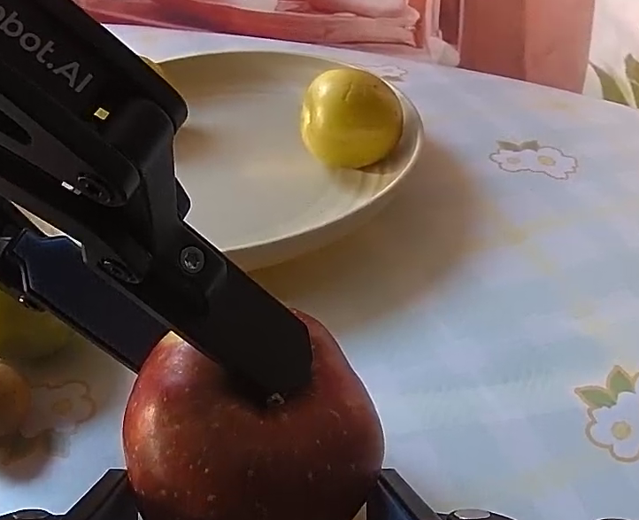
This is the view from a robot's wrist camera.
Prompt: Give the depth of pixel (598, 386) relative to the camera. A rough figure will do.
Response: 8 in

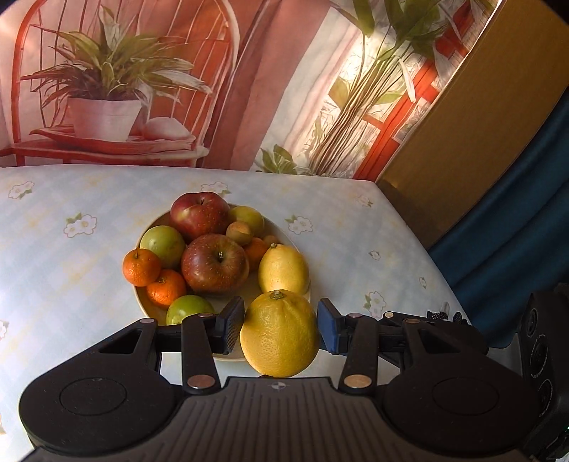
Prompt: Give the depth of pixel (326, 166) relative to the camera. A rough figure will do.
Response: 26 in

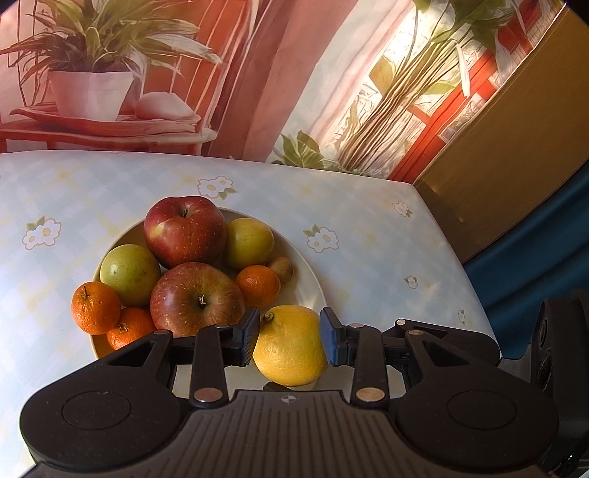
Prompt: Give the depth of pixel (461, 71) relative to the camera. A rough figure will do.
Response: 15 in

